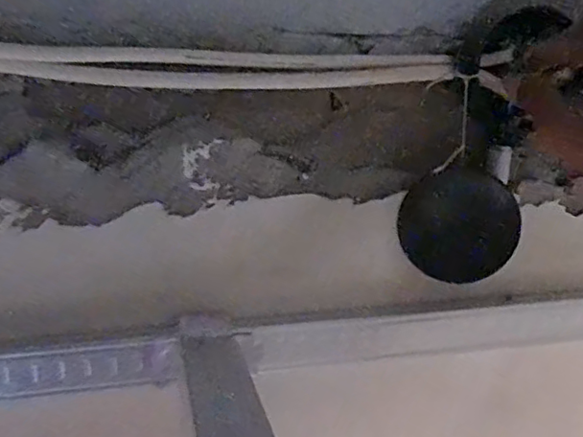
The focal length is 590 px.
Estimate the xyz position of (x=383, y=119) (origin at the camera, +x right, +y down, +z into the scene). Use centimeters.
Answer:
(6.4, -6.9, 40.8)

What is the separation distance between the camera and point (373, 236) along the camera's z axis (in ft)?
1.37

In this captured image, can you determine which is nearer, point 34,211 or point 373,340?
point 34,211

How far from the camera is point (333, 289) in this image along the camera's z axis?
1.355 feet

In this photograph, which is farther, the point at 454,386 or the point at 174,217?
the point at 454,386

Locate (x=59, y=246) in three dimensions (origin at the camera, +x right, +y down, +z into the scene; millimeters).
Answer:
(-145, 18, 366)

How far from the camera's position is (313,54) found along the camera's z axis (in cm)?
40.5

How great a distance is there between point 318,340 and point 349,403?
5.9cm

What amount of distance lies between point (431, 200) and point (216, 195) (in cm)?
15.3

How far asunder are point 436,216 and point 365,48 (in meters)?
0.13

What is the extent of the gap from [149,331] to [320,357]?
12.1 centimetres

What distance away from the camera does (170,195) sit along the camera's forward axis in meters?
0.38

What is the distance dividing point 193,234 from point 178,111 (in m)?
0.08

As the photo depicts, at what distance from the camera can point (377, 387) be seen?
1.437ft

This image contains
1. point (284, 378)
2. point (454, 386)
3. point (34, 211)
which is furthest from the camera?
point (454, 386)

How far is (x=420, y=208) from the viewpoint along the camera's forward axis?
16.44 inches

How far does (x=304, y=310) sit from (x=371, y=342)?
0.06 metres

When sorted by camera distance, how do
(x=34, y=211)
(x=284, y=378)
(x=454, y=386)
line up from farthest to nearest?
(x=454, y=386)
(x=284, y=378)
(x=34, y=211)

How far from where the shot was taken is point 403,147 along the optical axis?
0.41 m

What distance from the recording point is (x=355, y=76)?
1.338 ft

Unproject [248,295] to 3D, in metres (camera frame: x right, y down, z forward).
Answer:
(-0.029, 0.052, 0.395)

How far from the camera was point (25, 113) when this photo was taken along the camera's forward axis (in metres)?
0.36
